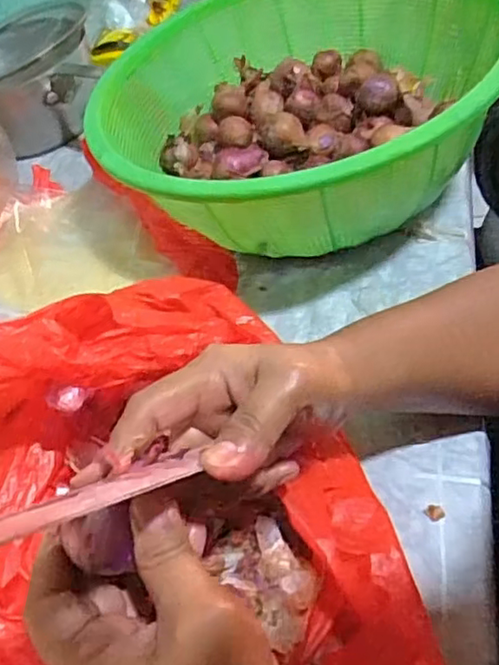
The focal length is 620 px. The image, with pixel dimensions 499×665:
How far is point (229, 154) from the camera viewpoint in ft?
1.797

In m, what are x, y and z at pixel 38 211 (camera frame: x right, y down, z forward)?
(-0.210, -0.122, 0.602)

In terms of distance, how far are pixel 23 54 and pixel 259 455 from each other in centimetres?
73.6

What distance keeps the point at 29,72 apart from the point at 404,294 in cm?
48.6

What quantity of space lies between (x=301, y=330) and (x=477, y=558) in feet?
0.649

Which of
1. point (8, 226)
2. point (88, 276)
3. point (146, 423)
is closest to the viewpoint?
point (146, 423)

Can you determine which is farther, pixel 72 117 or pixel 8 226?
pixel 72 117

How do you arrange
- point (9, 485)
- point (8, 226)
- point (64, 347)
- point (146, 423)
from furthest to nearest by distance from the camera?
point (8, 226), point (9, 485), point (64, 347), point (146, 423)

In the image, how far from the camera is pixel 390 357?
1.054ft

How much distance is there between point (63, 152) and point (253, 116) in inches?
10.87

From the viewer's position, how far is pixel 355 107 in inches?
22.78

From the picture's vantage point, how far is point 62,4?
2.460ft

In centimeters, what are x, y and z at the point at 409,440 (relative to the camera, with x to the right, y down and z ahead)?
(10.1, 6.7, 39.8)

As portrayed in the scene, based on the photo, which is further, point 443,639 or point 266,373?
point 443,639

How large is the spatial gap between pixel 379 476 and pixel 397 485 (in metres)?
0.012

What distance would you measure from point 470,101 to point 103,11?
648 mm

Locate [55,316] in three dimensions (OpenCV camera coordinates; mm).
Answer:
(-119, -10, 380)

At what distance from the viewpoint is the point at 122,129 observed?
58.6 cm

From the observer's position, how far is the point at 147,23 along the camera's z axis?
0.850m

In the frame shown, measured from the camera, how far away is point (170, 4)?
0.909m

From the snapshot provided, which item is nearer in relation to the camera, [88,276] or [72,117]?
[88,276]

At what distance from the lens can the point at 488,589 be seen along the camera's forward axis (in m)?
0.347

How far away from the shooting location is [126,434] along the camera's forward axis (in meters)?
0.270
